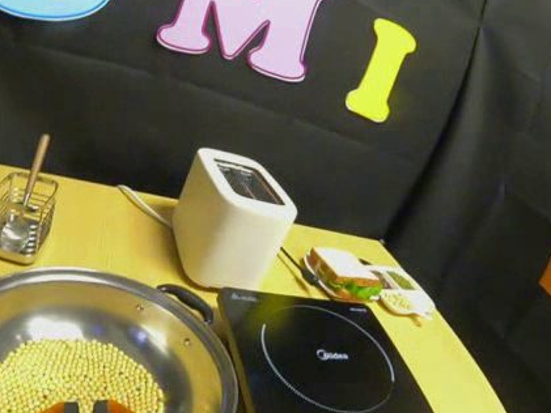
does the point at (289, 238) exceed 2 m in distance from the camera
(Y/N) N
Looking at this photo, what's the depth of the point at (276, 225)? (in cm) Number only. 60
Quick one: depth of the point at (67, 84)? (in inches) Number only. 29
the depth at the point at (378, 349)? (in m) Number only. 0.56
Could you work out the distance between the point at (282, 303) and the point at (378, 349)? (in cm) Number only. 16
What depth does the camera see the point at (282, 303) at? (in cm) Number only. 57
